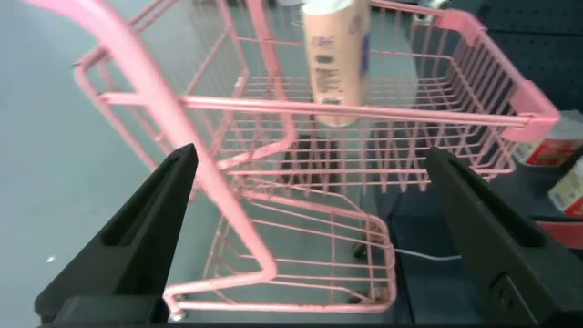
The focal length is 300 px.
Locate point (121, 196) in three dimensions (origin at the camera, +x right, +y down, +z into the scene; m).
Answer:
(-0.648, 0.108, 1.155)

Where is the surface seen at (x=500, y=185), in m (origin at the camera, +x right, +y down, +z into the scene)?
(0.355, 0.029, 0.505)

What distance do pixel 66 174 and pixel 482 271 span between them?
1.477 metres

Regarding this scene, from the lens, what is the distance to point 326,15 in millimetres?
366

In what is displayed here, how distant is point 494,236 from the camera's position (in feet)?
0.276

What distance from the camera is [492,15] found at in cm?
52.9

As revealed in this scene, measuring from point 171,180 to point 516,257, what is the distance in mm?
104

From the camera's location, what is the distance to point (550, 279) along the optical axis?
0.070 metres

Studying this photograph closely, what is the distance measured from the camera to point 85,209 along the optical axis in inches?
43.78

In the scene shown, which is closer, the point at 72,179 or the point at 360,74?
the point at 360,74

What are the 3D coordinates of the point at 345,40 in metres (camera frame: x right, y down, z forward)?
(0.072, -0.167, 0.392)

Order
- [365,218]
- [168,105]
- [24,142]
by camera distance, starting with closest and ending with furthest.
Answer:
1. [168,105]
2. [365,218]
3. [24,142]

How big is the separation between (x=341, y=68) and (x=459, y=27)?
0.249 m

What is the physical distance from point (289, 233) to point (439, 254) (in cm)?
43.5

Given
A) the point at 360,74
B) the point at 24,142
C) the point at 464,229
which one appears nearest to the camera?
the point at 464,229

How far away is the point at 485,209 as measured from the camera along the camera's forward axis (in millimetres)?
91

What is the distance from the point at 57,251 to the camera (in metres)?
1.002

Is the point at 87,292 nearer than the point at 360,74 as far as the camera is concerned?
Yes

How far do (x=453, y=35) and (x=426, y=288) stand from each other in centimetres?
60.8

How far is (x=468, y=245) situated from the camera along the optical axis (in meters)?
0.097

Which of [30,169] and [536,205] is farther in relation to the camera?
[30,169]

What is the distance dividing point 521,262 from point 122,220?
0.109m

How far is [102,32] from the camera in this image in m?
0.220
